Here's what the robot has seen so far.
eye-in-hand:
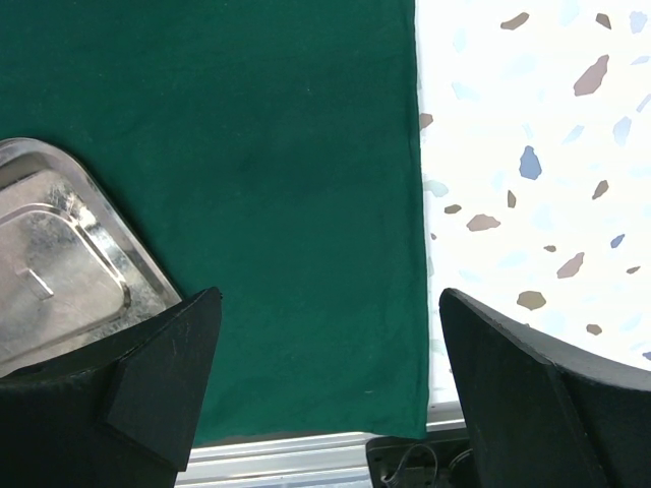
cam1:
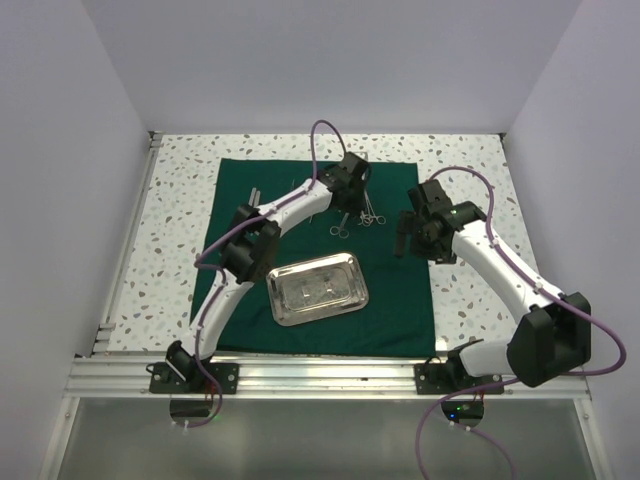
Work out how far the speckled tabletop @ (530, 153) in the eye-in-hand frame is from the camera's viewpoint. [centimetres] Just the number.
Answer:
23.7
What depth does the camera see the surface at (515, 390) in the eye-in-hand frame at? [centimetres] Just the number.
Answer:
8.8
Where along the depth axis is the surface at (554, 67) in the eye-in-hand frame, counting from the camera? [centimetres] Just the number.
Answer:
21.5
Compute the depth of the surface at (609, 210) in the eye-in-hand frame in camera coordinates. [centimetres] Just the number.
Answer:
25.3
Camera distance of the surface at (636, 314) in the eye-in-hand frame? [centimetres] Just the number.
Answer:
28.9
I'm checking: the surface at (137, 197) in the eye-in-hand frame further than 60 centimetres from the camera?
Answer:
no
